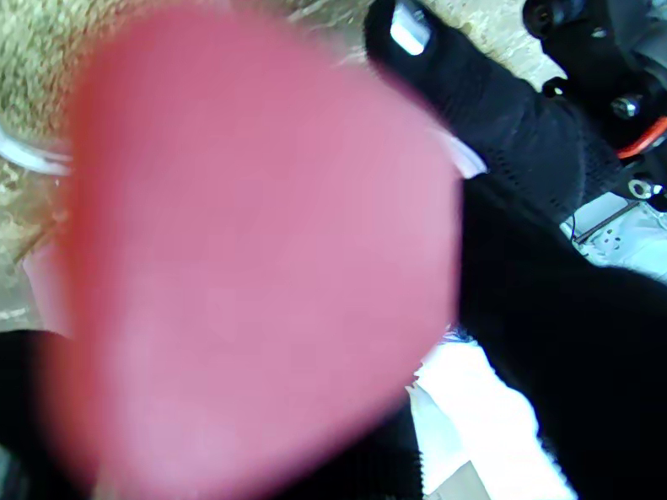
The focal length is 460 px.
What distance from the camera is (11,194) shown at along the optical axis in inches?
9.80

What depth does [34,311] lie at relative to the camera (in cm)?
36.2

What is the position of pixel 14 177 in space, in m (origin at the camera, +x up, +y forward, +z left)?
(0.043, 0.241, 0.184)

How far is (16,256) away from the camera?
29.4 cm

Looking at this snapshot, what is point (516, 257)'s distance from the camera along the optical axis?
8.1cm

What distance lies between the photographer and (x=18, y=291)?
12.84 inches

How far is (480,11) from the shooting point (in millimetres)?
361

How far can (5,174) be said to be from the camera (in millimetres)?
236

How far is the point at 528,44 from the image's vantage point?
1.434 feet
